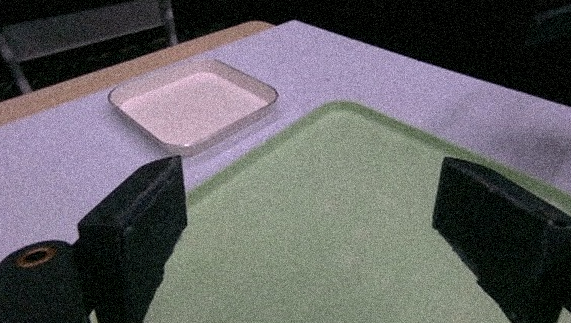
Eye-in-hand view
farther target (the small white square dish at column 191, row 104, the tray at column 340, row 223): the small white square dish
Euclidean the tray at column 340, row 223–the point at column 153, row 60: 420mm
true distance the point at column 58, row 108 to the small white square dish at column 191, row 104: 150mm
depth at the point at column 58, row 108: 374mm
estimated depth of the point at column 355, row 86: 441mm
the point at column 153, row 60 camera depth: 522mm
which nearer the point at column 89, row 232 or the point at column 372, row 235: the point at column 89, row 232
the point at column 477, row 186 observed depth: 73mm
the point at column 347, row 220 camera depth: 267mm
